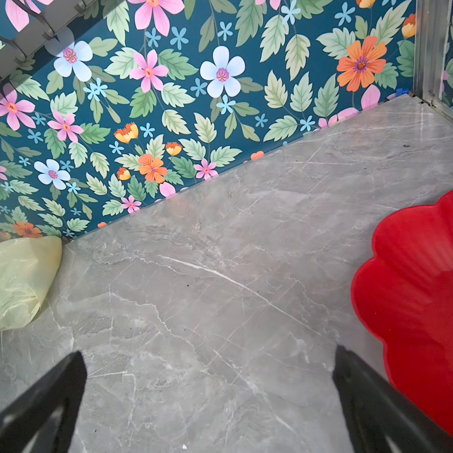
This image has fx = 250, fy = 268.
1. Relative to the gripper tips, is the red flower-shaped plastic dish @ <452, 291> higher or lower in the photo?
higher
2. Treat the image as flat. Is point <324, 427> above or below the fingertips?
below
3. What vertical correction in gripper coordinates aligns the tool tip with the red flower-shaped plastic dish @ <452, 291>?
down: 9.3 centimetres
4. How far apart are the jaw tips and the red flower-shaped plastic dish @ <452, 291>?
about 31.1 centimetres
